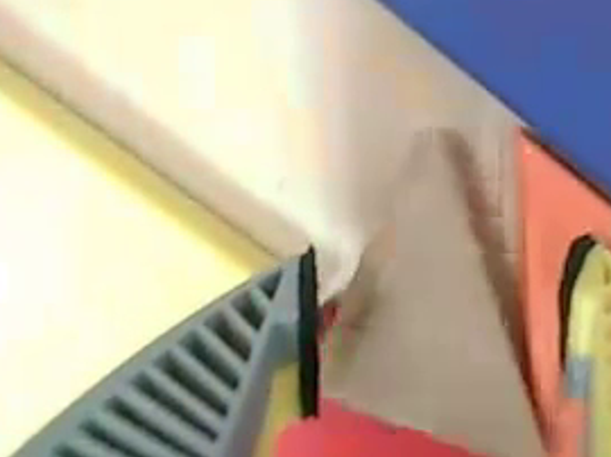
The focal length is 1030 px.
Prompt: What is the distance between the camera and pixel x=379, y=374? A rough figure will do. Don't use digits.
Response: fourteen centimetres

Prompt: If I drew a straight line from pixel x=379, y=374 to pixel x=480, y=5, how long would it be? A rough figure will do. Don't use digits.
Response: five centimetres

Prompt: Guess how far pixel x=376, y=421 is from the lens. A rough figure will do. Don't use digits.
Response: fourteen centimetres

Prompt: Checking: how far is pixel x=417, y=80 from pixel x=591, y=259? A rough figure will do. Don't use digits.
Response: three centimetres

Prompt: Pixel x=591, y=259 is how far from the camera? A rough figure will do. Don't use digits.
Response: twelve centimetres

Prompt: Please report how much more distance separates the camera from pixel x=358, y=322 than from pixel x=281, y=324. A rough figure will do. Don't use digits.
Response: two centimetres

Prompt: Does pixel x=417, y=80 fall at a range of less than 7 centimetres from the camera? Reply YES or NO.
Response: NO

